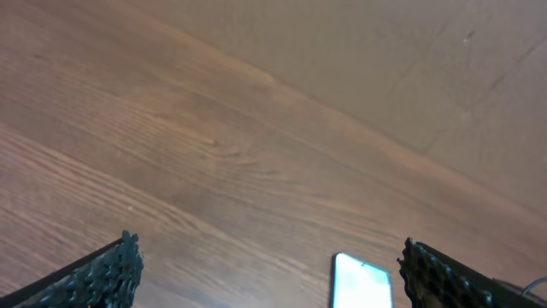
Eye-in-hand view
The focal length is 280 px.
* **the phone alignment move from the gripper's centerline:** 10.4 cm to the right and 20.7 cm down
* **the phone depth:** 32.5 cm
